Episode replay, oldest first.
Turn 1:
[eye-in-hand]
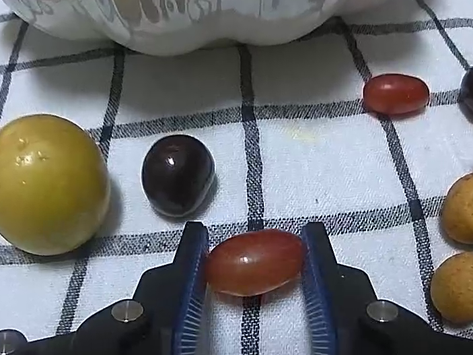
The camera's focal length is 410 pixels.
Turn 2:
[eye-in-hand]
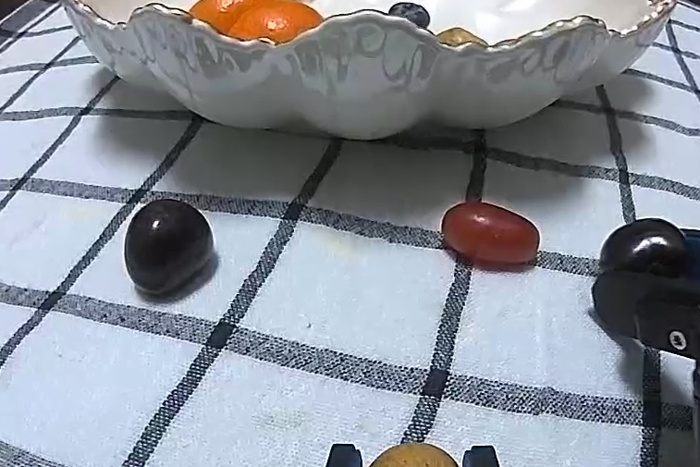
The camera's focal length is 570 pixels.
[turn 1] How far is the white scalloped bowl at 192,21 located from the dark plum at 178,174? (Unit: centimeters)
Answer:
Close to 5.3 centimeters.
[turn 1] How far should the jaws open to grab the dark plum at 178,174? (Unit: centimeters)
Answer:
Around 2.7 centimeters across.
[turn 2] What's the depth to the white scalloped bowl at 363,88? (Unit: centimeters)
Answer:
15.4 centimeters or so.
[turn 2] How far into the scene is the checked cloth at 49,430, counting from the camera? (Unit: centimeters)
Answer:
That's 12.7 centimeters.
